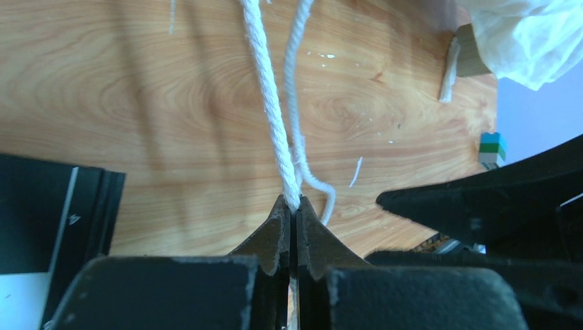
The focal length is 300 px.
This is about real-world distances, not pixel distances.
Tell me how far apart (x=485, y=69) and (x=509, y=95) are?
1.079 ft

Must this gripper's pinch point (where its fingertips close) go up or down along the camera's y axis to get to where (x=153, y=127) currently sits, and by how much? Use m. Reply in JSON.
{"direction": "up", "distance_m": 0.038}

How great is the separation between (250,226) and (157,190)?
67mm

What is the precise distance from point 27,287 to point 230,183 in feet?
0.35

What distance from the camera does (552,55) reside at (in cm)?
31.5

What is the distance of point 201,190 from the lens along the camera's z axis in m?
0.17

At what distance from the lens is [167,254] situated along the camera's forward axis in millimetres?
160

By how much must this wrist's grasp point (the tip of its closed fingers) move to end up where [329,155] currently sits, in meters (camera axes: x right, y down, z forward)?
(0.029, -0.028, 0.103)

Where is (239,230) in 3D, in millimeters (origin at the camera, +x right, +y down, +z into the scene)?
(-37, 41, 192)

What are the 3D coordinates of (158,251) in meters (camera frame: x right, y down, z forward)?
(-0.073, 0.045, 0.157)

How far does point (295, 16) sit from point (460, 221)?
17.4 cm

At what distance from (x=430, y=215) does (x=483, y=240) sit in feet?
0.13

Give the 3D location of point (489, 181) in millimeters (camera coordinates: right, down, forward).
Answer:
(101, 7, 154)

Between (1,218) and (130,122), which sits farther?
(130,122)

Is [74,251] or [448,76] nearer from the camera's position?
[74,251]

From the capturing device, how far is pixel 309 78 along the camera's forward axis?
23.1 cm

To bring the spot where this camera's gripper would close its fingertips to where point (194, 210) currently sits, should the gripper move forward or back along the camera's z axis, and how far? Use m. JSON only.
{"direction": "forward", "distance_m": 0.020}

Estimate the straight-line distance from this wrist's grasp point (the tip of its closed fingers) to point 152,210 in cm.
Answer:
7.4

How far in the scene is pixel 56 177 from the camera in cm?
9.6

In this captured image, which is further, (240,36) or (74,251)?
(240,36)

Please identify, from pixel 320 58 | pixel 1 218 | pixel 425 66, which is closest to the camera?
pixel 1 218

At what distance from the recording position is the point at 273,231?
0.10 m

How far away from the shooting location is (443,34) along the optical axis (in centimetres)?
41.7

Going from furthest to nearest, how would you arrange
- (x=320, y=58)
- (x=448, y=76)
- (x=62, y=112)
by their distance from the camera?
(x=448, y=76) → (x=320, y=58) → (x=62, y=112)

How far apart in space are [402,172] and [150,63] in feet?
0.94

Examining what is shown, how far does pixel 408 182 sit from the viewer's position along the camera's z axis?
1.176 feet

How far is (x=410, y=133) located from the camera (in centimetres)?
35.8
